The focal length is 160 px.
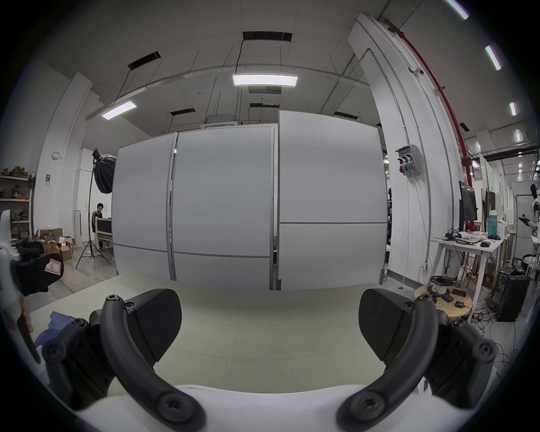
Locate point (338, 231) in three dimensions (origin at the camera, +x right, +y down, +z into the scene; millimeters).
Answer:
(641, 136, 1399)

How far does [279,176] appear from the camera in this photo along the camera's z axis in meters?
1.38

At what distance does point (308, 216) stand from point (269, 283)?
0.70 meters

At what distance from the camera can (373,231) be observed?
1419 millimetres

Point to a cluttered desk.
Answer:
[467, 242]

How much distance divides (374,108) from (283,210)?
23.723 feet

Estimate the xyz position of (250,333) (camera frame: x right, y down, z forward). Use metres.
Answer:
(-0.081, 0.496, 0.562)

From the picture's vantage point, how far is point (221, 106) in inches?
222.15

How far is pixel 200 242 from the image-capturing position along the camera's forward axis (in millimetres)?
1376

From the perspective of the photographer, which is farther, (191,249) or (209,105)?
(209,105)

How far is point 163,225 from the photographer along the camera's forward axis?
4.434 feet

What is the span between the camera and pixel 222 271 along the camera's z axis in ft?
4.53

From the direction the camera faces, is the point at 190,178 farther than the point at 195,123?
No

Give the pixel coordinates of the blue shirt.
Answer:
[56, 319]

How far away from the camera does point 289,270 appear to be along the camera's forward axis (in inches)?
54.34

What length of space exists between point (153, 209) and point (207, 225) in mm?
632

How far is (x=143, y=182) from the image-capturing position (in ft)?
4.41

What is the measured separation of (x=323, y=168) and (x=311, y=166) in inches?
4.58
